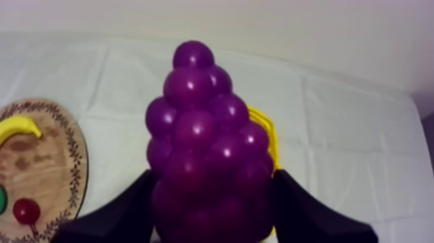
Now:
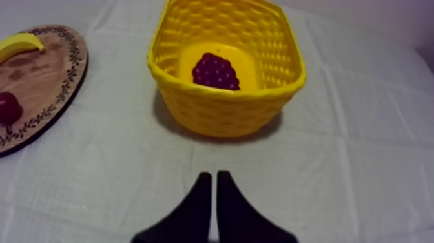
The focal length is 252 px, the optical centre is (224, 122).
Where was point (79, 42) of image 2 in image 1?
[75, 131]
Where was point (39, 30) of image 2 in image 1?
[31, 105]
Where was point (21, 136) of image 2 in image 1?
[48, 238]
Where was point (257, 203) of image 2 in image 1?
out of view
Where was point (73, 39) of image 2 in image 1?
[68, 126]
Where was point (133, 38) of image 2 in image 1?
[127, 121]
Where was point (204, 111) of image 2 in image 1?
out of view
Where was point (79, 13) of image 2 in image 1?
[68, 74]
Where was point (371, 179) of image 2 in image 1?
out of view
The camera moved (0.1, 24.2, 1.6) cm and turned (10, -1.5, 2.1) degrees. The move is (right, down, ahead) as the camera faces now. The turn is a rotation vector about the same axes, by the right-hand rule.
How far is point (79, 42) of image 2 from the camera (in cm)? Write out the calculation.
Same point in image 1: (75, 131)
Lens distortion: too large to triangulate
Depth by eye: about 38.7 cm
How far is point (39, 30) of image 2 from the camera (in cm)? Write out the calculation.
Same point in image 1: (31, 105)
Lens distortion: too large to triangulate
Depth by eye: about 39.3 cm
